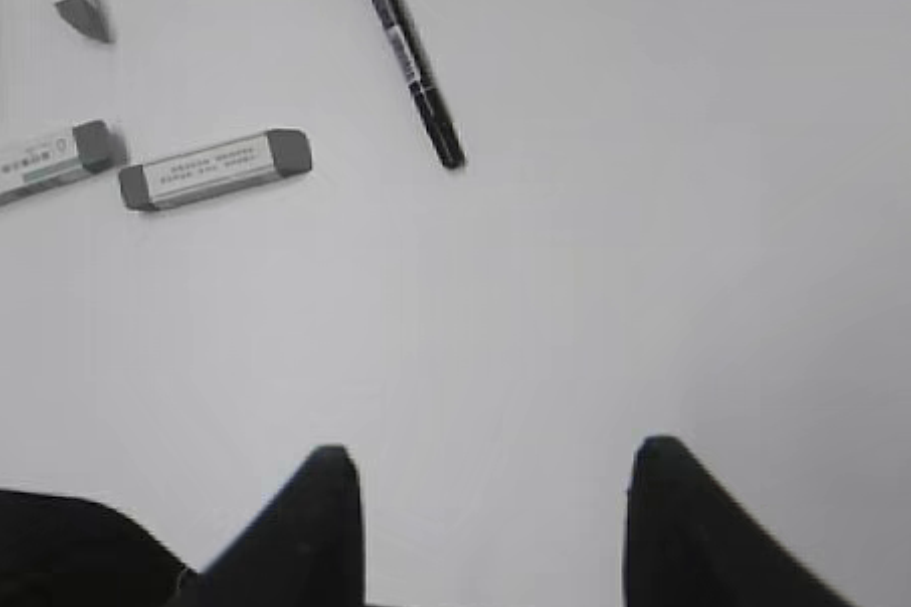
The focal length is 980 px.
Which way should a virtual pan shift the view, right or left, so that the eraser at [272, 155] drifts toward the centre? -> left
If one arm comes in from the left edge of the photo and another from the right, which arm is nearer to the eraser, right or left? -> left
